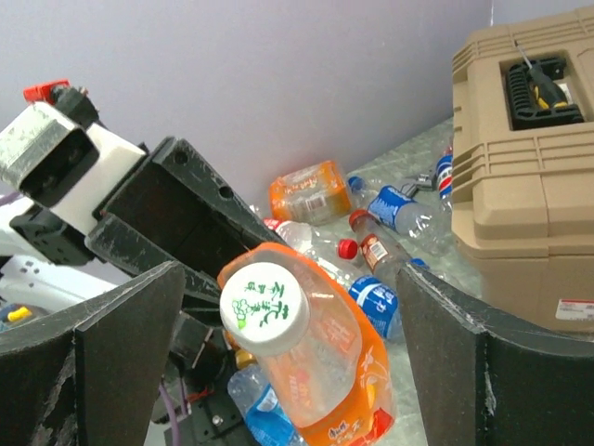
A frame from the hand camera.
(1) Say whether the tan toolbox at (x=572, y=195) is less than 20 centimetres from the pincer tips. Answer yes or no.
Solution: no
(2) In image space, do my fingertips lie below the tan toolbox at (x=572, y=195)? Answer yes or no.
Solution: yes
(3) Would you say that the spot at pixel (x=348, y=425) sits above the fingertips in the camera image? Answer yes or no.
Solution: no
